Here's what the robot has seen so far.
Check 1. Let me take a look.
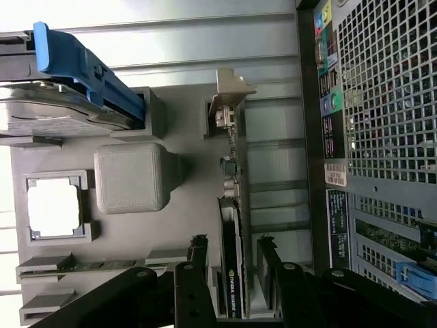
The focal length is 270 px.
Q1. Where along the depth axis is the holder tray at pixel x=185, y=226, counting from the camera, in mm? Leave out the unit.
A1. 251

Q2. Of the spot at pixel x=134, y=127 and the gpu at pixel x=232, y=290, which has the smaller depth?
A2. gpu at pixel x=232, y=290

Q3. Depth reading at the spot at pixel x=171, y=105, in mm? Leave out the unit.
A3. 249

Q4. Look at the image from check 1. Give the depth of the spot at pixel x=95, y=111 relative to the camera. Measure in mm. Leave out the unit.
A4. 144

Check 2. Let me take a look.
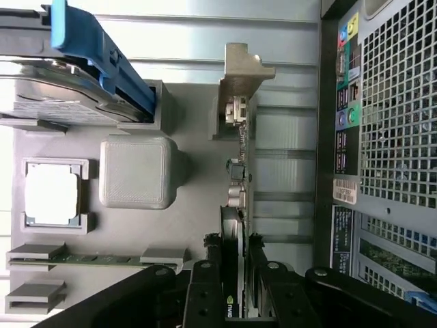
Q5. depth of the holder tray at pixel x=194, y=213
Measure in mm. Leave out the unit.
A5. 243

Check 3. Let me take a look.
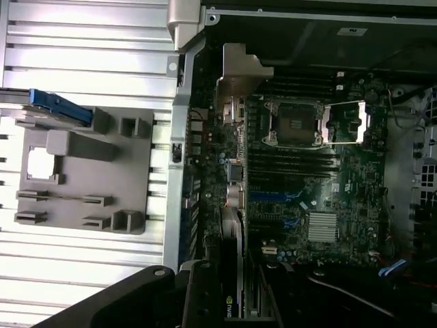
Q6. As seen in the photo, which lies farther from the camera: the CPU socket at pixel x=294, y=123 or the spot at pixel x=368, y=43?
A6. CPU socket at pixel x=294, y=123

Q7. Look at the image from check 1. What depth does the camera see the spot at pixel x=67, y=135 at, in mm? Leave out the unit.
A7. 219

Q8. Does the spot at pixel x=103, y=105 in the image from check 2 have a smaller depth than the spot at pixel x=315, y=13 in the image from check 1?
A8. Yes.

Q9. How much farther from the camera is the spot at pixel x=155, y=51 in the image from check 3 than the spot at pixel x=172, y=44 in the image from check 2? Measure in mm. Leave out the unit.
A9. 206

